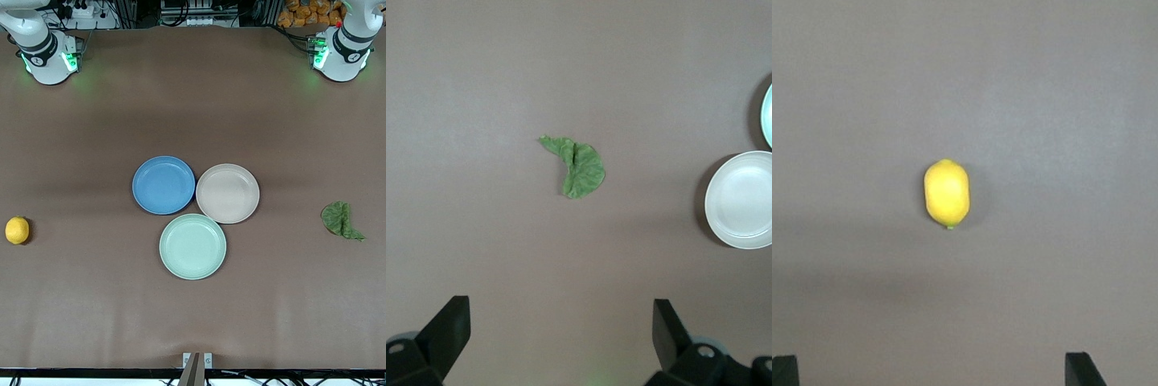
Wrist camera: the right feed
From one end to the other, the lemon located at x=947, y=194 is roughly 91 mm.
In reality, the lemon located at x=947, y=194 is 58 mm wide.
